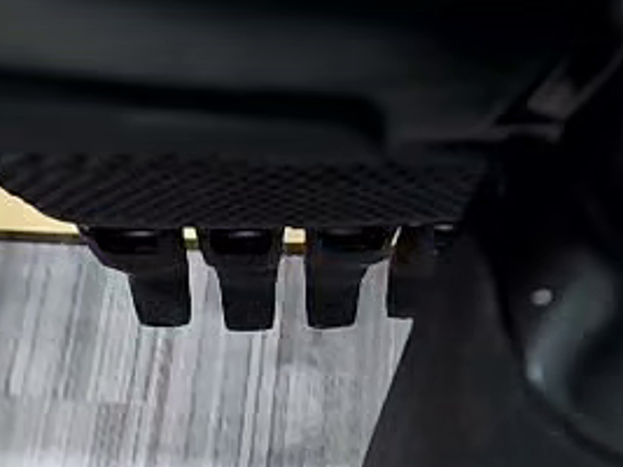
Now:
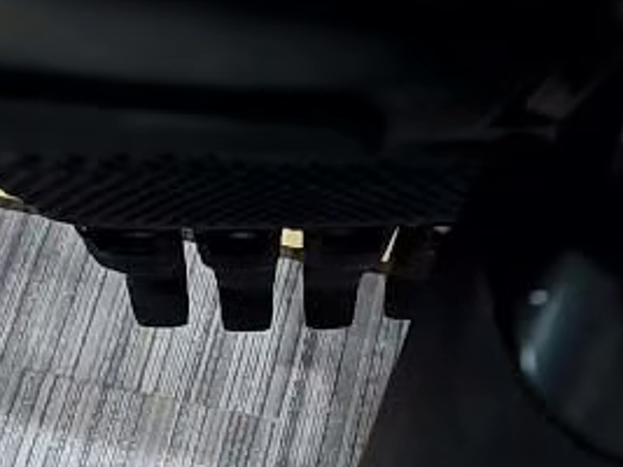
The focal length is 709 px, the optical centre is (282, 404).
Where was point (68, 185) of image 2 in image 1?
on the gripper
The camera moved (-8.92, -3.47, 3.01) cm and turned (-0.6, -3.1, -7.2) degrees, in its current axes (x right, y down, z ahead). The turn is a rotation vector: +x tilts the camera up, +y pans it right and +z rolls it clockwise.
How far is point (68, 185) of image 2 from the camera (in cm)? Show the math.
Match in image 1: it moves with the camera, so can't triangulate
Estimated depth ≈ 8.1 cm
